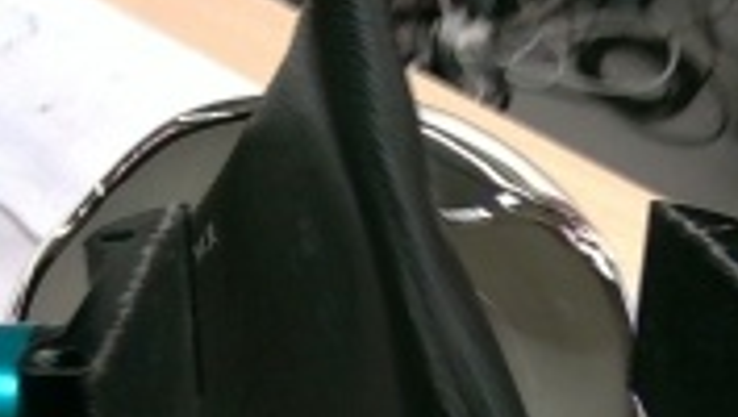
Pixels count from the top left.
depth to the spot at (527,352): 18 centimeters
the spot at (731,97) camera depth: 152 centimeters
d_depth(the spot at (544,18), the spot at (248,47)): 118 centimeters
